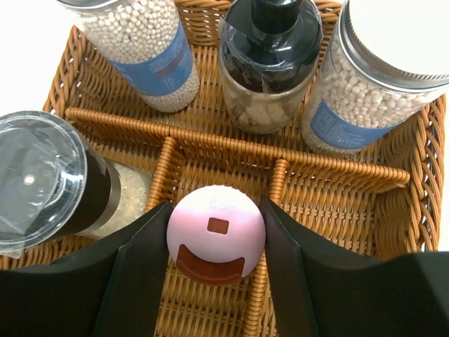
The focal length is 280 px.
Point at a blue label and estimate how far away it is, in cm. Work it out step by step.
Position in the image: (161, 75)
Edge pixels: (129, 82), (189, 49)
Size in the image = √((189 - 129)² + (82 - 49)²) = 68 px
Real size ≈ 5.1 cm
Distance = focal length · real size / size in the image = 280 · 5.1 / 68 = 21.0 cm
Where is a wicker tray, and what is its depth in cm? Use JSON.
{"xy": [374, 203], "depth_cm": 23.1}
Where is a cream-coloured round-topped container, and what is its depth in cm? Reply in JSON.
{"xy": [376, 80], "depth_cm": 11.1}
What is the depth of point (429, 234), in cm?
17.4
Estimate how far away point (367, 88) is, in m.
0.119
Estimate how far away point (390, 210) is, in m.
0.206
